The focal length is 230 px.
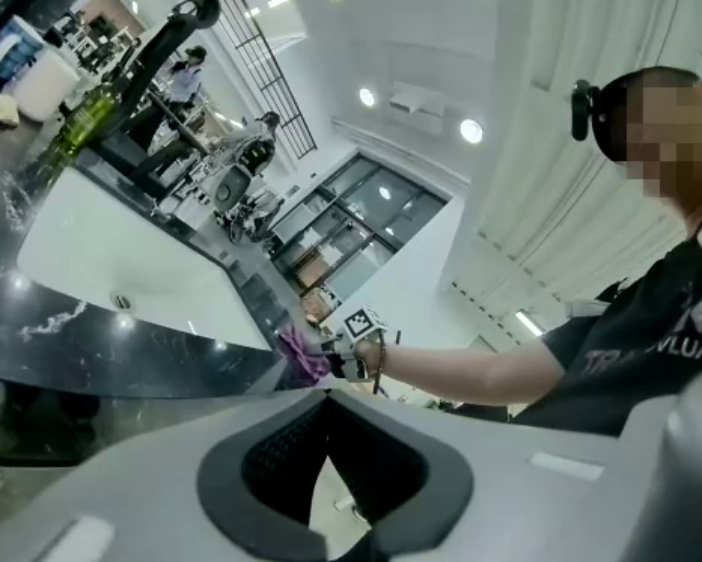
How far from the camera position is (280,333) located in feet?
1.819

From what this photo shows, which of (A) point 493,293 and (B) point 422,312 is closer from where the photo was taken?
(A) point 493,293

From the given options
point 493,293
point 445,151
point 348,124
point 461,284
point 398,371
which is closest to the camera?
point 398,371

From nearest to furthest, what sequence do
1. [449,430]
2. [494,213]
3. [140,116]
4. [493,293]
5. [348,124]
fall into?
1. [449,430]
2. [140,116]
3. [494,213]
4. [493,293]
5. [348,124]

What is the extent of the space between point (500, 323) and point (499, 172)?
9.693 feet

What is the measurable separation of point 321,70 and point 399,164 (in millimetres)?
3190

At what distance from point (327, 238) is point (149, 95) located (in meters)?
4.904

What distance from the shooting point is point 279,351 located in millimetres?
451

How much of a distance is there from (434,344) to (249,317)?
160.83 inches

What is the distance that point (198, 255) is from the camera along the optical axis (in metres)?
0.469

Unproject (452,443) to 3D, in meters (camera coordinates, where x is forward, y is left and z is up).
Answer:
(0.060, -0.032, -0.050)

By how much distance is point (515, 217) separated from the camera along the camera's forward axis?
2.043 metres

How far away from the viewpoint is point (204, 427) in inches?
2.43

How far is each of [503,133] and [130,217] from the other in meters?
2.051

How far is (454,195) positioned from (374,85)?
3179 mm

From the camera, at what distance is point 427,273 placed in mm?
4380

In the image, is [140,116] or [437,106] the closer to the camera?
[140,116]

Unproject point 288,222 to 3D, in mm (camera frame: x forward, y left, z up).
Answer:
(5945, 1689, 1618)

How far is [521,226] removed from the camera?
2061mm

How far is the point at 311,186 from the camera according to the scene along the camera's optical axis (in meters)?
5.972

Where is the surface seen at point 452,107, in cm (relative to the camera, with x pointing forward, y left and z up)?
(368.0, -206.6, 334.5)

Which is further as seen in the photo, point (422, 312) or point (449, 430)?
point (422, 312)

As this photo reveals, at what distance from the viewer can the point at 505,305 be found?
10.552 feet
